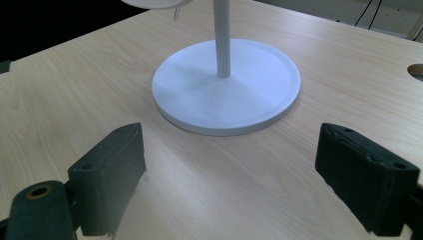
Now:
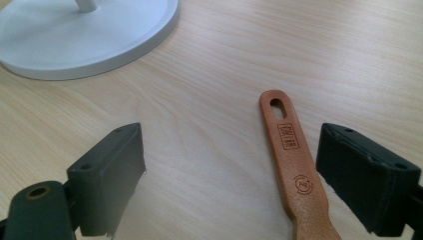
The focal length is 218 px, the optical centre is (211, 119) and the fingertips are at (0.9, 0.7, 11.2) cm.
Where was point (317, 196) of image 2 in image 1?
out of view
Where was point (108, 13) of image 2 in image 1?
[242, 80]
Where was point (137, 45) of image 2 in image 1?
[273, 115]
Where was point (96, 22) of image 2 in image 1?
[233, 87]
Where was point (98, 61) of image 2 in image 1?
[241, 126]
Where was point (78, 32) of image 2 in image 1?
[220, 95]
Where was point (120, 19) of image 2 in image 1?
[253, 87]
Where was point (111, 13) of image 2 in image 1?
[244, 80]
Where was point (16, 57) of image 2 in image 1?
[176, 110]
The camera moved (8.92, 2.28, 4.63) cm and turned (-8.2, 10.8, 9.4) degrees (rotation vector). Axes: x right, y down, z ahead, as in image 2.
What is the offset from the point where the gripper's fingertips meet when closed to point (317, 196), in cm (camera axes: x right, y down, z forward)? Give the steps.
Match in image 1: out of view, so can't triangulate
Depth by eye ≈ 12.5 cm
Right of the camera = (x − centre x) × depth / focal length = (317 − 211) × 12.5 / 218 = 6.1 cm
Down from the camera = (y − centre y) × depth / focal length = (196 − 119) × 12.5 / 218 = 4.4 cm
From the fingertips = (right, down, depth) − fingertips = (6.1, 4.4, 12.5) − (0.9, 0.7, 11.2) = (5.2, 3.7, 1.3) cm
Between the fingers? no
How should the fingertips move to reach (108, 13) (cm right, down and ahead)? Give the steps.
Match in image 1: (242, 80)
Lens distortion: small
With the camera's turn undone = (242, 80) rotated by (8.2, -10.8, -9.4) degrees = (192, 46)
Shift in x = 192 − 108 = 84 px
Pixels from centre = 192 − 211 = -19 px
Depth = (focal length × move right − pixels from centre × move ahead) / shift = (218 × 8.92 − (-19) × 4.63) / 84 = (1944.56 − (-87.97)) / 84 = 2032.53 / 84 = 24.2 cm
Right of the camera ≈ -11.6 cm
Down from the camera ≈ -11.9 cm
From the fingertips = (right, down, depth) − fingertips = (-11.6, -11.9, 24.2) − (0.9, 0.7, 11.2) = (-12.5, -12.6, 13.0) cm
Between the fingers? no
